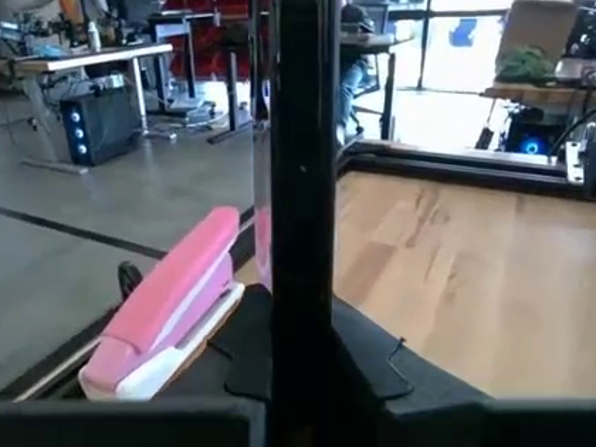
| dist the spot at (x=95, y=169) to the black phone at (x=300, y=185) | 345.8 cm |
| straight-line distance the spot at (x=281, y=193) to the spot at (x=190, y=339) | 28.4 cm |
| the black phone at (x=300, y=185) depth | 7.3 cm |
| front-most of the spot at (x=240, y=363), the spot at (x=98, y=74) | the spot at (x=240, y=363) |
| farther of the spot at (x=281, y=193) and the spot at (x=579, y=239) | the spot at (x=579, y=239) |
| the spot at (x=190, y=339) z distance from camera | 33.2 cm |
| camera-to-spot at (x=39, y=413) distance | 3.2 cm |
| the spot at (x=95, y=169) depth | 318.4 cm |
